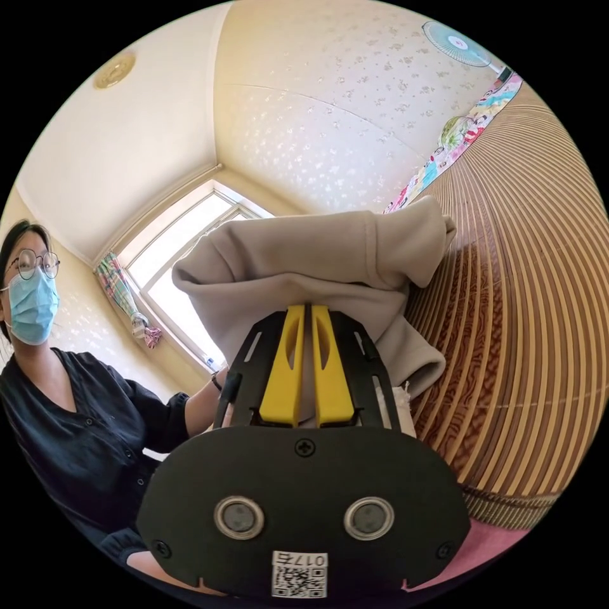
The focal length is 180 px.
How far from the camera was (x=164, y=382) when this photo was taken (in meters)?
1.27

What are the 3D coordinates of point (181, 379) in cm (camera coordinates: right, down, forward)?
(-121.5, 68.8, 144.1)

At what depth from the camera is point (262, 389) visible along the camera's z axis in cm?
6.8

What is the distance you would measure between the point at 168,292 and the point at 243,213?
4.827 ft

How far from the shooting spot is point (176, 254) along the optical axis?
6.099 feet

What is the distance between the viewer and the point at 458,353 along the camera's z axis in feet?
0.34

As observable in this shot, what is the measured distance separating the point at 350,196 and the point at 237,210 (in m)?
1.61

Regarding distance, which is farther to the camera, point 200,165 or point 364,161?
point 200,165

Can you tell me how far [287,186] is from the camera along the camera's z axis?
1.86 metres

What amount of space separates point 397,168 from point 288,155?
115.4cm

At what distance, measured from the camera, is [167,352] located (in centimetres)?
147.3

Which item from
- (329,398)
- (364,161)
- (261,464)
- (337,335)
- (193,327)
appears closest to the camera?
(261,464)

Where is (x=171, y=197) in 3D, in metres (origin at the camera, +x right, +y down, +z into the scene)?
(-1.838, -1.563, 1.768)

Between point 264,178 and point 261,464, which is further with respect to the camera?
point 264,178

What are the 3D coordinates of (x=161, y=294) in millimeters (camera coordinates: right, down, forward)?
(-1695, -184, 1719)

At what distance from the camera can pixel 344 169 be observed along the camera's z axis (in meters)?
1.35

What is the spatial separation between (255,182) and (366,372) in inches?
108.66

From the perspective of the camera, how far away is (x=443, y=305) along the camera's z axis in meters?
0.15

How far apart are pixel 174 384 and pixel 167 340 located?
17.69 inches

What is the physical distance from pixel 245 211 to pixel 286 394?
2.72 metres

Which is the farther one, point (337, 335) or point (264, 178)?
point (264, 178)

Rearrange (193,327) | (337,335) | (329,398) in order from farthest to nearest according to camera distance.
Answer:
(193,327)
(337,335)
(329,398)

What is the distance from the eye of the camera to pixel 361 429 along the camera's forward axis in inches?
1.89
